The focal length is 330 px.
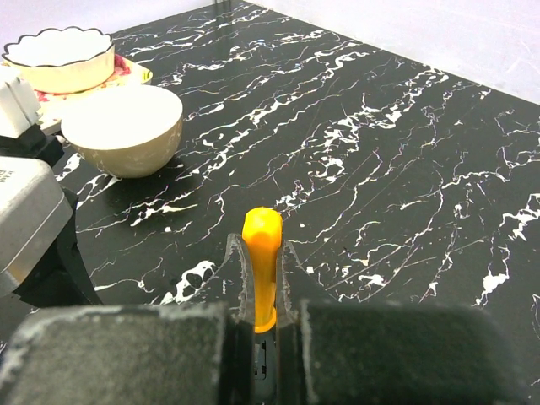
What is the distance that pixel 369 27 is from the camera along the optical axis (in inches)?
23.25

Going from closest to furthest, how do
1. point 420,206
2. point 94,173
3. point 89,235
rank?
point 89,235 < point 420,206 < point 94,173

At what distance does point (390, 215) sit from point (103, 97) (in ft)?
1.068

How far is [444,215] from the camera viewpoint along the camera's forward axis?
32.6 centimetres

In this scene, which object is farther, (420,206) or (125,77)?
(125,77)

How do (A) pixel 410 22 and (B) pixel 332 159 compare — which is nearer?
(B) pixel 332 159

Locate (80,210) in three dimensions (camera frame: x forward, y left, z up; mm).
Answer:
(322, 189, -4)

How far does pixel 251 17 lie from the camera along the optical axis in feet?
2.255

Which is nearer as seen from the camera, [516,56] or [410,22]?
[516,56]

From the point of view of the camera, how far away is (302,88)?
0.490m

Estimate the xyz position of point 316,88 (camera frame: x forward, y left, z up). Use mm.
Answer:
(491, -65, 176)

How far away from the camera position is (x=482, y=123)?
0.437 m

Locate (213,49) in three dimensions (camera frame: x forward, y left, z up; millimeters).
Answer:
(577, 104, 275)

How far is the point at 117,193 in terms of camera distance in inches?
13.31

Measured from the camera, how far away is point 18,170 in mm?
105

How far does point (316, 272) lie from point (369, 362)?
0.819 feet

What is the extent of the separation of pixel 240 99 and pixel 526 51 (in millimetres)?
403

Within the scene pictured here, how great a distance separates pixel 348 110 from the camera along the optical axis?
45.1 cm

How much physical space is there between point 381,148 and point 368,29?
0.321 meters

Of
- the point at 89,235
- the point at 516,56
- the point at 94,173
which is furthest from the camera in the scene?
the point at 516,56

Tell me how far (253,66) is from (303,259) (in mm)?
375

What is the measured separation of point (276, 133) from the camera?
0.413 metres

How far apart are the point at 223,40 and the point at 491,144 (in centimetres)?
47.2
